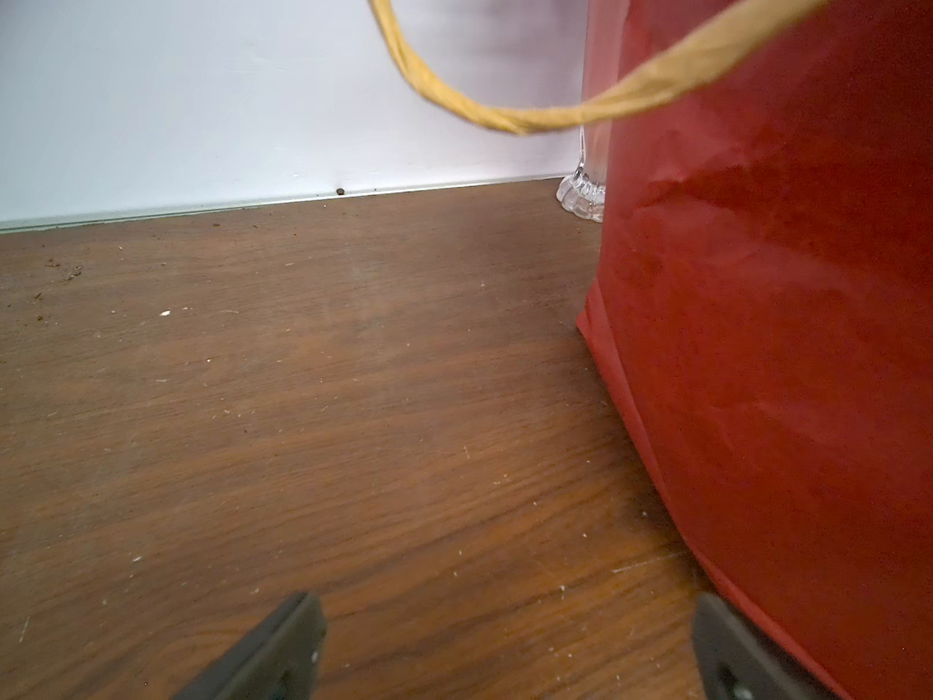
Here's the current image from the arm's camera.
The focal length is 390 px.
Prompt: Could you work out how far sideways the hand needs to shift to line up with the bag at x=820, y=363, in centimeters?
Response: That's 9.3 cm right.

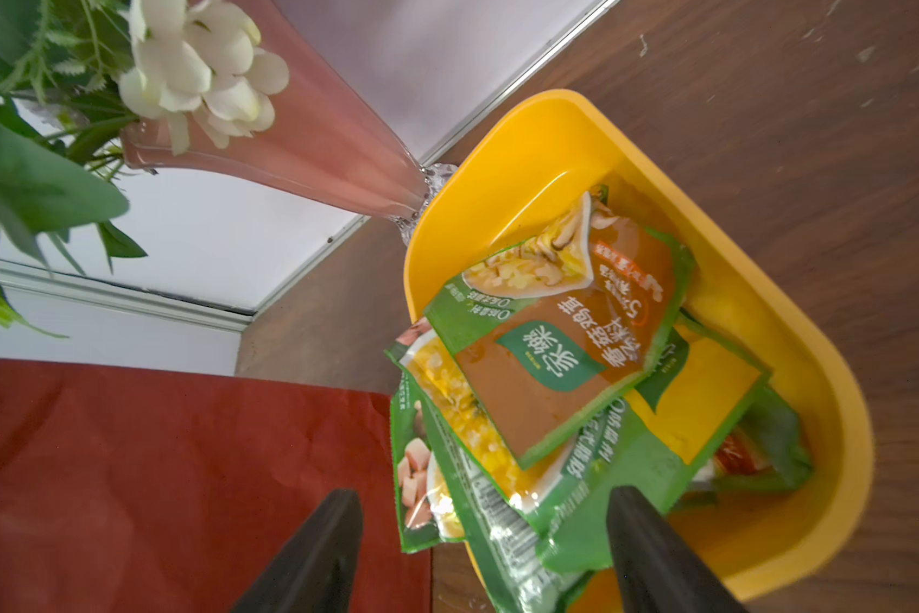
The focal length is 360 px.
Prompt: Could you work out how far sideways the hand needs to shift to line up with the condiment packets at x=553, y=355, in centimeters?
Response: That's 3.7 cm right.

